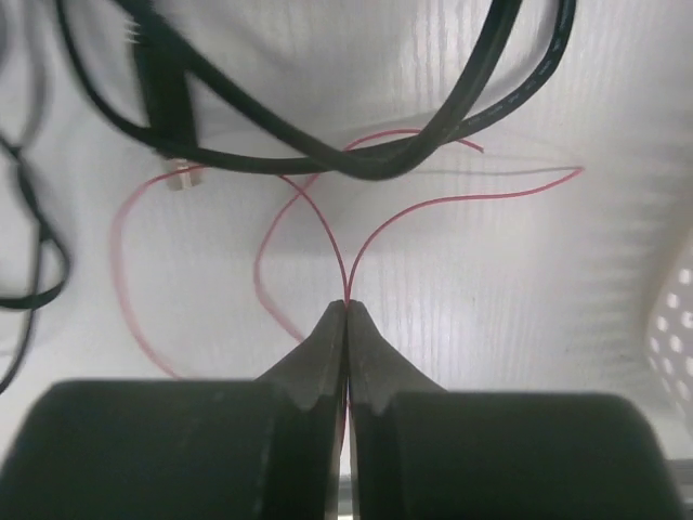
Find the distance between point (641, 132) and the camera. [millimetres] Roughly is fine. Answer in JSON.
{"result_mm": 146}
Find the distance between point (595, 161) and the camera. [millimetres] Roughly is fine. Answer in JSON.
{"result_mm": 151}
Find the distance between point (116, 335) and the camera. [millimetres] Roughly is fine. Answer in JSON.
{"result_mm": 189}
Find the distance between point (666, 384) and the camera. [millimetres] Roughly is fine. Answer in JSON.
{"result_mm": 164}
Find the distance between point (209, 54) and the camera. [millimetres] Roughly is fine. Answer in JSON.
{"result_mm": 134}
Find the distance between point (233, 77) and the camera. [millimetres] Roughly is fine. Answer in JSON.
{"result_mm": 138}
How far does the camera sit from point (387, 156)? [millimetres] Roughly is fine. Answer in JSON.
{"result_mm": 140}
